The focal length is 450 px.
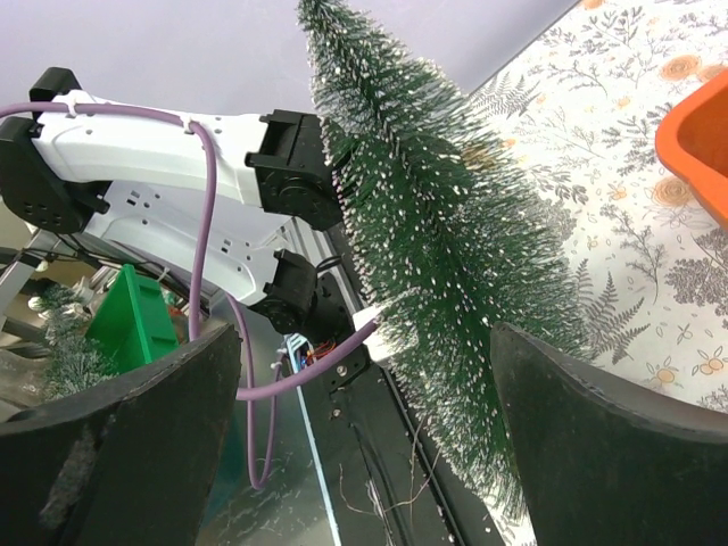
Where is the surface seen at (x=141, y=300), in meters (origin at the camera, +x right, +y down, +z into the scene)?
(-0.343, 0.035, 0.670)

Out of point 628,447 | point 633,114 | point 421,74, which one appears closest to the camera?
point 628,447

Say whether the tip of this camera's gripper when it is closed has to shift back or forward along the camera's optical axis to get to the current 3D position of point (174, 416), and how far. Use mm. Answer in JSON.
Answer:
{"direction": "back", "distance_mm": 51}

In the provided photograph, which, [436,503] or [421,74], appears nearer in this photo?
[421,74]

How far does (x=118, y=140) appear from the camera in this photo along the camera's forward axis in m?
0.371

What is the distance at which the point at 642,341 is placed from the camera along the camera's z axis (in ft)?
1.317

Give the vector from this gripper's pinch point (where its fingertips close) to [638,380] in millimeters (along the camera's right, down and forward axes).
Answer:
(239, 71, 239)

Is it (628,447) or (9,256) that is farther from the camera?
(9,256)

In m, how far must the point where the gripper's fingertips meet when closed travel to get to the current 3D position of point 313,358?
0.505

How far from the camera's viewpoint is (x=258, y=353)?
0.720 m

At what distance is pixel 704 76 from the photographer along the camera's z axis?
49.7 centimetres

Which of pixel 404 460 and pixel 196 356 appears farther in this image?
pixel 404 460

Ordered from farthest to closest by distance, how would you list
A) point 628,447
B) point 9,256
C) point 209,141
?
point 9,256
point 209,141
point 628,447

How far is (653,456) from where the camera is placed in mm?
64

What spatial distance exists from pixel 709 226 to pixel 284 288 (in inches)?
17.48

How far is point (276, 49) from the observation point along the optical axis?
0.678 meters

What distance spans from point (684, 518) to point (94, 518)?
88mm

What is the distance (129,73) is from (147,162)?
35.7 centimetres

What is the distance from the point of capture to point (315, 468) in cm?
54.2

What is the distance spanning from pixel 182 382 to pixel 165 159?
330mm

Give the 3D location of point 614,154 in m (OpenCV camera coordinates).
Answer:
(0.288, -0.145, 0.516)

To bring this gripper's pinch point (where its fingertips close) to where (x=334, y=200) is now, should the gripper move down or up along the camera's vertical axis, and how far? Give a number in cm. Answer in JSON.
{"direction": "up", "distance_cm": 8.1}

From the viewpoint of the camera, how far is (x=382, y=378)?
1.816 ft

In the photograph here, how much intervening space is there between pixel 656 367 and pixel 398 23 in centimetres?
61.7

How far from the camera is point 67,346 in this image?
0.686 meters

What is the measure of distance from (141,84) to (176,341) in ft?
1.256

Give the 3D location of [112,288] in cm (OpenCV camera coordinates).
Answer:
(-42.1, 1.7, 72.6)
